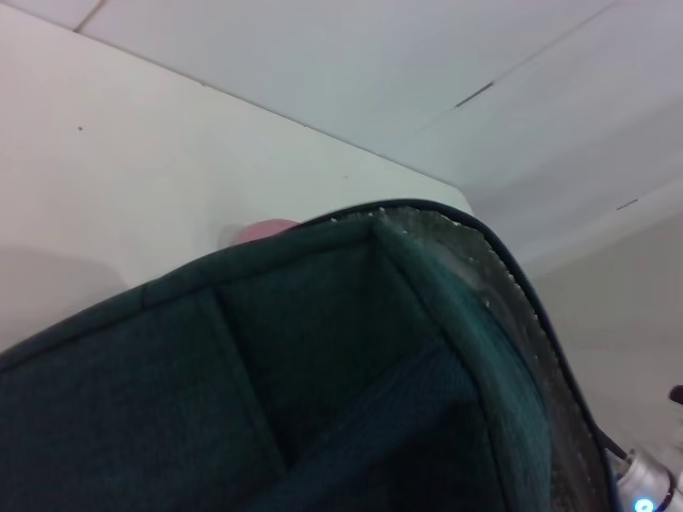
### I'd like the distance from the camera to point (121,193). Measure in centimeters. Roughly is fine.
41 cm

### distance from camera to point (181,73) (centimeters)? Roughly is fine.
51 cm

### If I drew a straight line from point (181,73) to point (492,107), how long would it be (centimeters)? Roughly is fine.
35 cm

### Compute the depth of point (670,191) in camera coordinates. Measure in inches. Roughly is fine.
50 in

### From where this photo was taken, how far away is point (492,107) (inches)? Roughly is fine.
28 in

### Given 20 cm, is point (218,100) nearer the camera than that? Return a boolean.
false

